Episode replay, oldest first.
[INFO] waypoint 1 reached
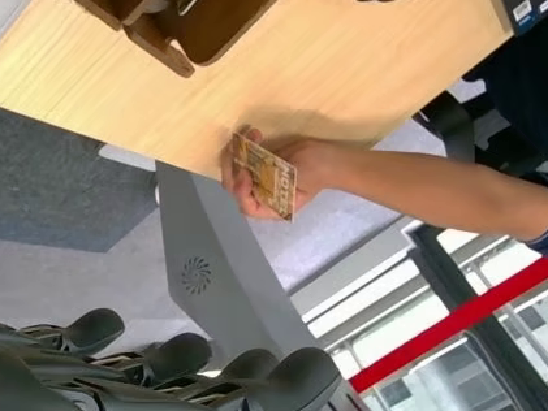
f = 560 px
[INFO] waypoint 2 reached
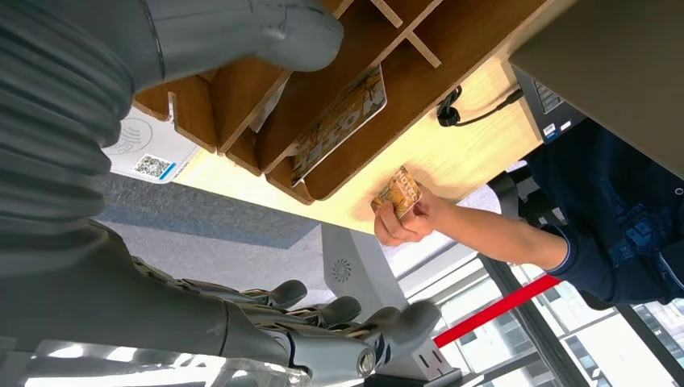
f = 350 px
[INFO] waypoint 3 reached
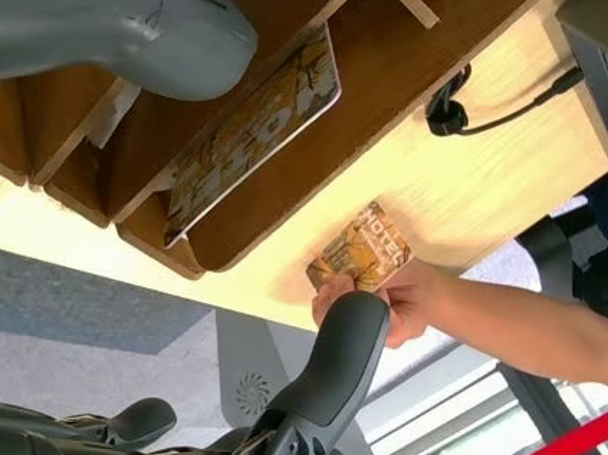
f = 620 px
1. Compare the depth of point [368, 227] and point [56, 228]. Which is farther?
Point [368, 227].
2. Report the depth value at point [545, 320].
~0.58 m.
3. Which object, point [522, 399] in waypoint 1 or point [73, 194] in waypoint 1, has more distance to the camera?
Point [522, 399] in waypoint 1.
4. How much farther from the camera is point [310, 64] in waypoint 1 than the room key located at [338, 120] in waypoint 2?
0.32 m.
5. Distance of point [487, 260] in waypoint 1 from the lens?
~3.44 m.
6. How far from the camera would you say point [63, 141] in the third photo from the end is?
~1.52 m.
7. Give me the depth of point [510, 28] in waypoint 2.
~0.14 m.
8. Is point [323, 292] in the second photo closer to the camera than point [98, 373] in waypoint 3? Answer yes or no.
No.
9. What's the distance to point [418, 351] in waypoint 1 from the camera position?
~1.36 m.
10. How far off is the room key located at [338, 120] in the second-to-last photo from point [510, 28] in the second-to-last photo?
~0.08 m.
